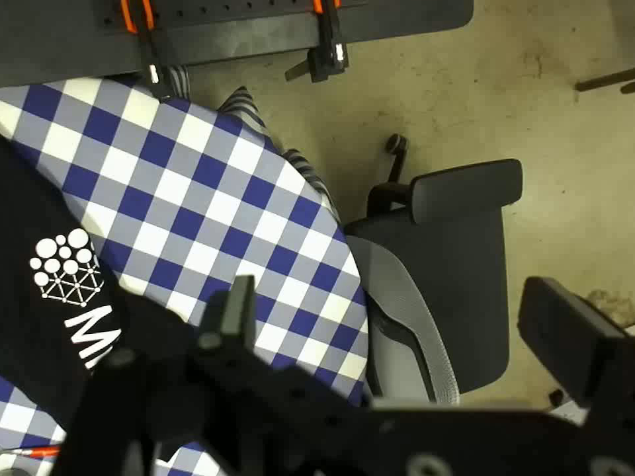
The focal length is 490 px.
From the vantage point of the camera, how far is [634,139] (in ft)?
6.285

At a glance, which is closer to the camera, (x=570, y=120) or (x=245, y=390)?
(x=245, y=390)

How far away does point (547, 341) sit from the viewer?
0.149m

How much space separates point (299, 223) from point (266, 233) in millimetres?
52

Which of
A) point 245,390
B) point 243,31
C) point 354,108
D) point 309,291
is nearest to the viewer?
point 245,390

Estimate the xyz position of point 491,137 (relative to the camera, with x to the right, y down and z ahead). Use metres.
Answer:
(0.615, -0.355, 1.753)

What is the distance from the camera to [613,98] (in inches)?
72.52

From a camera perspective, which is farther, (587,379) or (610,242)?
(610,242)

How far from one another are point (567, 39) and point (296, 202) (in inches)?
58.48

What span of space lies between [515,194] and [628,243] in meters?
1.299

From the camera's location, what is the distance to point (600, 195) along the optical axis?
1.946 m

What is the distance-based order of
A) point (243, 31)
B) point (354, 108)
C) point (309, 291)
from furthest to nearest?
point (354, 108)
point (309, 291)
point (243, 31)

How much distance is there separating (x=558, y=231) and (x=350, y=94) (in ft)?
3.307

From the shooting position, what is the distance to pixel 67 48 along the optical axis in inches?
21.58

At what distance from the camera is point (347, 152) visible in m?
1.622

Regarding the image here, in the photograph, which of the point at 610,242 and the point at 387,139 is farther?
the point at 610,242

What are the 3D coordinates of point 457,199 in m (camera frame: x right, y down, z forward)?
(0.291, -0.081, 1.031)

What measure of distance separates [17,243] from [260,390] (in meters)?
0.639

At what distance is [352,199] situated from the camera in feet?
5.478

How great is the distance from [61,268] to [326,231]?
37.4 centimetres

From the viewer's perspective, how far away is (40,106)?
59.9 centimetres

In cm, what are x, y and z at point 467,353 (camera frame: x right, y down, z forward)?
(38.6, 29.9, 127.6)

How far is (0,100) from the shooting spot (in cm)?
59.0
